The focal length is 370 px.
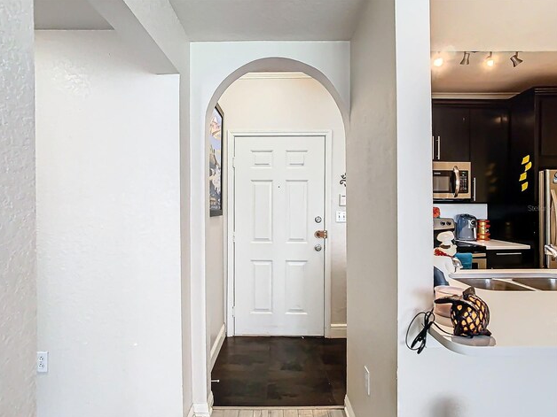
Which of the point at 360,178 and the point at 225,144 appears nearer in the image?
the point at 360,178

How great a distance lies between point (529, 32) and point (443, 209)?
1986 millimetres

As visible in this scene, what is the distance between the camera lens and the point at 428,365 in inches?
54.4

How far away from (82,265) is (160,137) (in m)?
0.82

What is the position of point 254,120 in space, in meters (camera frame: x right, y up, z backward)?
(-0.23, 0.86, -3.63)

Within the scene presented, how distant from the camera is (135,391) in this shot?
204 centimetres

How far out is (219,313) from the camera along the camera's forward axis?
342 cm

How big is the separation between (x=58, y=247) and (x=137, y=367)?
0.79 m

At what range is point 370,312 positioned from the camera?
1748 mm

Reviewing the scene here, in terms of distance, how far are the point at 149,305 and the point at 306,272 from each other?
6.28 feet

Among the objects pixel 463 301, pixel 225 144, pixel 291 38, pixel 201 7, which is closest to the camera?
pixel 463 301

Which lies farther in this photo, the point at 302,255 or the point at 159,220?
the point at 302,255

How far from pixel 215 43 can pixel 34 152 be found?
5.71 ft

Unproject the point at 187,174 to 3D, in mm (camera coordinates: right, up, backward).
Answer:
(-536, 199, -2190)

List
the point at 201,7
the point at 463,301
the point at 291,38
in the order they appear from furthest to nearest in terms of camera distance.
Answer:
the point at 291,38 → the point at 201,7 → the point at 463,301

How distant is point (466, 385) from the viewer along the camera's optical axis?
4.61ft

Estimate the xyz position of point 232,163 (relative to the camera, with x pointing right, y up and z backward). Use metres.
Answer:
(-0.45, 0.45, -3.65)

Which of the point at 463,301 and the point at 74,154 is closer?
the point at 463,301

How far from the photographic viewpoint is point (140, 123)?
2015 millimetres

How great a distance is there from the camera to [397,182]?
1.34 m

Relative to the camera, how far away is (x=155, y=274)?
2.03 m

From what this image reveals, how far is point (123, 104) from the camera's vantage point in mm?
2013

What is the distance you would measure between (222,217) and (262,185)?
1.64 feet
